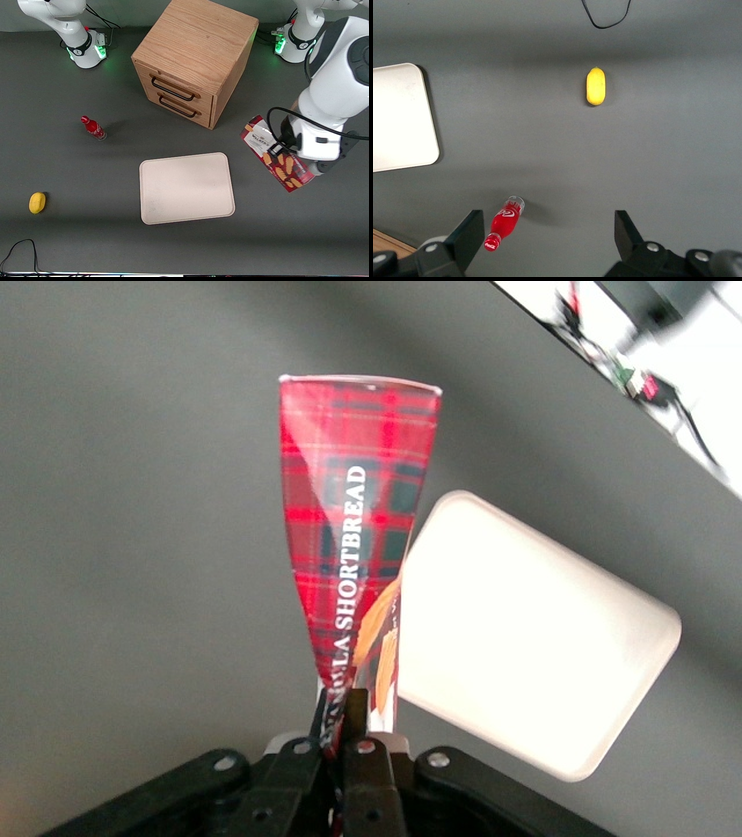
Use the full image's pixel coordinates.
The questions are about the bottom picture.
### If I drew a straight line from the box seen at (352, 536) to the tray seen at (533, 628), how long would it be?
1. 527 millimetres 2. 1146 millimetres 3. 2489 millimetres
1.

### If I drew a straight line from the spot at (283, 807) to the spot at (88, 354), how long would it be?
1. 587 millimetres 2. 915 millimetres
1.

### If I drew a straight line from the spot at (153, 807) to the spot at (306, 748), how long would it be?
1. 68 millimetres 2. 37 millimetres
2.

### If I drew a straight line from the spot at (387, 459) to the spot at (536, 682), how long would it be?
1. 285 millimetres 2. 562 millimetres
2.

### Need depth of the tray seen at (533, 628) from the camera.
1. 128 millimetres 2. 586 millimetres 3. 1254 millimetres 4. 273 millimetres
2.

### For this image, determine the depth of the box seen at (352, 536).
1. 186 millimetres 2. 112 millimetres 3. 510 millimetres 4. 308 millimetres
2.

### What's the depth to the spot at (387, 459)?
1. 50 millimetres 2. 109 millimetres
2.

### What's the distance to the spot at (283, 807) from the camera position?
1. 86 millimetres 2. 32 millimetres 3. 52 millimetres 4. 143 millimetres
1.

